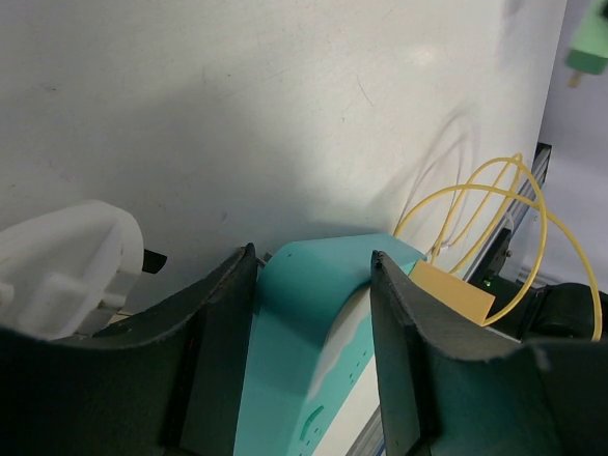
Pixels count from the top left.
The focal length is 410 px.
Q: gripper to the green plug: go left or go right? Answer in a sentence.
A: To bring the tool in line with the green plug, nudge it right.
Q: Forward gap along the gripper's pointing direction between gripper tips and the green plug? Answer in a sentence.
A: Only counting the approach direction, the green plug is forward of the fingertip plane by 6.4 inches.
